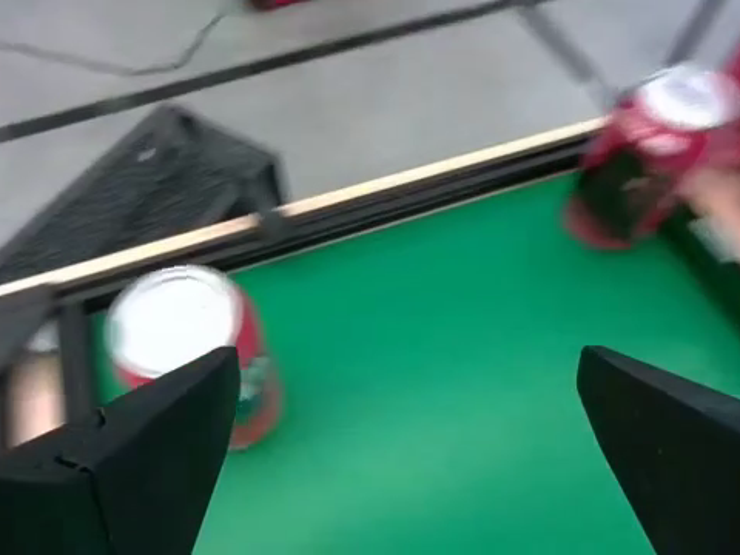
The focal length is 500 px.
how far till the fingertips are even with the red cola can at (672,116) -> about 208 millimetres
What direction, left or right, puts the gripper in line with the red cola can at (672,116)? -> right
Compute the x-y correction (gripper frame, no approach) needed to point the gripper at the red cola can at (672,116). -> 169 millimetres to the right, 48 millimetres up
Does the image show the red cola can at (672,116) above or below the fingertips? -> above
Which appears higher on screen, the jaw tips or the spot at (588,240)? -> the spot at (588,240)
